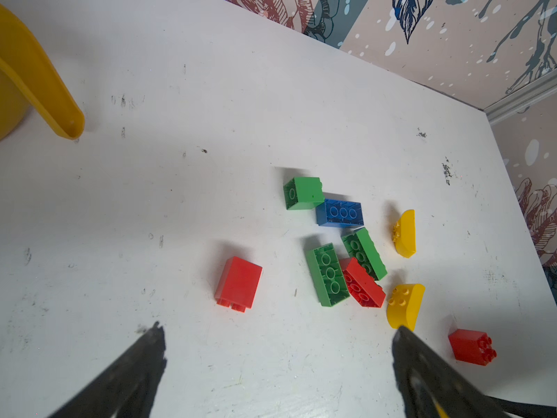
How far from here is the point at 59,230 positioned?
8.00 inches

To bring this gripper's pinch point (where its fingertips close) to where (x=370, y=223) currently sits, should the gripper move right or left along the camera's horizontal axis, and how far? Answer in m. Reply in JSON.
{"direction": "right", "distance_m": 0.143}

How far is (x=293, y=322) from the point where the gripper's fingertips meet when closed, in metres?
0.190

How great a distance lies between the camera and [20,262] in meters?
0.187

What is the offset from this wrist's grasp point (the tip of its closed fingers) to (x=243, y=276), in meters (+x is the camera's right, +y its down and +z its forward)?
(-0.033, 0.012, 0.132)

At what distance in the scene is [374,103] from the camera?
460 millimetres

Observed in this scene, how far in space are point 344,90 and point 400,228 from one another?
0.252 meters

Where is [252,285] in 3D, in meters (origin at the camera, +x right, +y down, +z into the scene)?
(-0.026, 0.070, 0.230)

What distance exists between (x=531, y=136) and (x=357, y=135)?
60.1 cm

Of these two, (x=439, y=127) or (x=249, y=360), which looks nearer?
(x=249, y=360)

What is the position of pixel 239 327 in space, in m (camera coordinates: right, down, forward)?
(-0.040, 0.115, 0.244)

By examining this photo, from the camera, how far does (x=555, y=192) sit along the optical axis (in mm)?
593

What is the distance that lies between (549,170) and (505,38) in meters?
0.338

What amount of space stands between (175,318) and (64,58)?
277 millimetres

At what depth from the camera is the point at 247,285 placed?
228 millimetres

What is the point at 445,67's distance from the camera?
564 millimetres

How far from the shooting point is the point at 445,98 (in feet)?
1.977

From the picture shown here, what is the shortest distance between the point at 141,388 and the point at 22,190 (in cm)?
22.2

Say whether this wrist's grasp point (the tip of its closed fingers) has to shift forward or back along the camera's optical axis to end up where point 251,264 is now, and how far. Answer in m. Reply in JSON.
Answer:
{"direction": "forward", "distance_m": 0.139}

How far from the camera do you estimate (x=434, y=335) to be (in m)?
0.358

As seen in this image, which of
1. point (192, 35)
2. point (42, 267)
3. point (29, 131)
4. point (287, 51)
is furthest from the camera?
point (287, 51)

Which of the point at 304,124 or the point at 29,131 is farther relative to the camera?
the point at 304,124

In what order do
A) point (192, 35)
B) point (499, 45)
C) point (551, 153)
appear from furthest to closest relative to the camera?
point (551, 153)
point (499, 45)
point (192, 35)

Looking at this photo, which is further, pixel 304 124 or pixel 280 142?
pixel 304 124

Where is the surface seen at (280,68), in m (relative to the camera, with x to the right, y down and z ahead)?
(0.004, -0.212, 0.375)

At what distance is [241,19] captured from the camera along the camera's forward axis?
1.213 ft

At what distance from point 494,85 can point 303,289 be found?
0.765m
